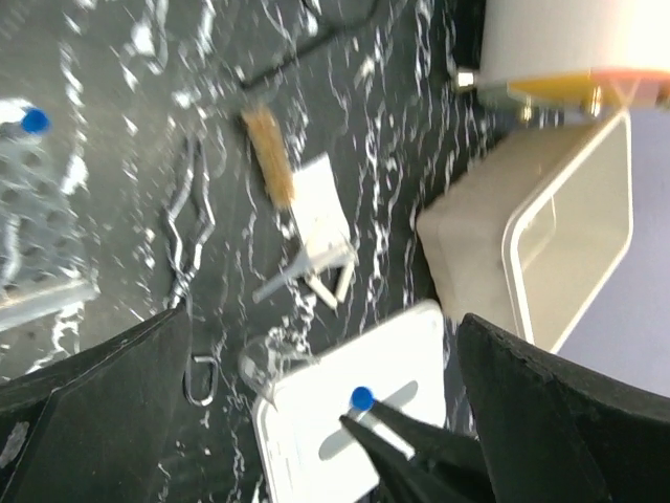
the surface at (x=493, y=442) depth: 10.8 cm
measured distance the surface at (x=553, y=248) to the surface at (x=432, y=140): 28.2 cm
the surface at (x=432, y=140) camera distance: 55.5 cm
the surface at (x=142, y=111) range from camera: 33.6 cm
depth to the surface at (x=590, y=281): 61.3 cm
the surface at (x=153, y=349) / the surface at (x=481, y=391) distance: 8.3 cm
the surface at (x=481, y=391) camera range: 11.6 cm
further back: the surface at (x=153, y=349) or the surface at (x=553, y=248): The surface at (x=553, y=248)
